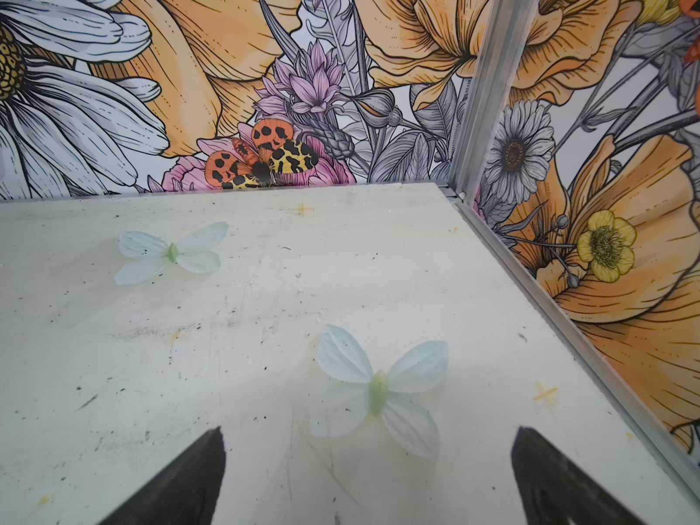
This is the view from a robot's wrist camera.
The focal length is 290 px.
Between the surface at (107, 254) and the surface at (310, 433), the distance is 264 mm.
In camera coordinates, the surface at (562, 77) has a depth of 311 mm.
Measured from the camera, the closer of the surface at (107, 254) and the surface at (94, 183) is the surface at (107, 254).
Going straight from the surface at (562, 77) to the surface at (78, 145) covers 555 mm.
